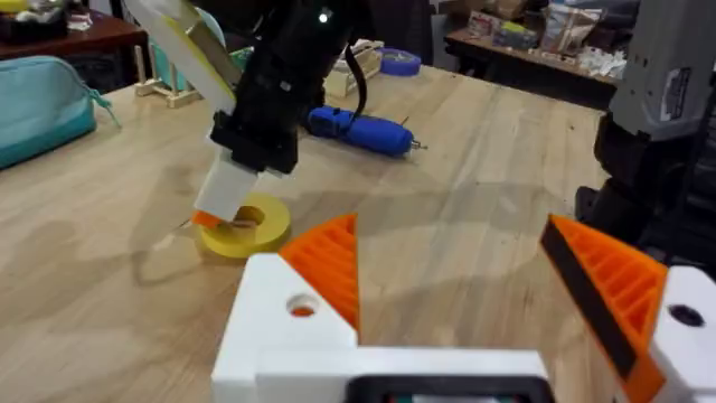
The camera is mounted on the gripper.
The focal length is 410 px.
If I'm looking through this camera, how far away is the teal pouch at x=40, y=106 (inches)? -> The teal pouch at x=40, y=106 sits about 18.7 in away.
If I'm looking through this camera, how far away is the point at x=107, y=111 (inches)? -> The point at x=107, y=111 sits about 23.0 in away.
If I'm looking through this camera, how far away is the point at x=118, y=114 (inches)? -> The point at x=118, y=114 sits about 23.2 in away.
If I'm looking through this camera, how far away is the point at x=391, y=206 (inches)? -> The point at x=391, y=206 sits about 19.1 in away.
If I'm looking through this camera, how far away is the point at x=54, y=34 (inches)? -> The point at x=54, y=34 sits about 45.0 in away.
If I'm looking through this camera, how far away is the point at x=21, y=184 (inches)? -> The point at x=21, y=184 sits about 17.2 in away.
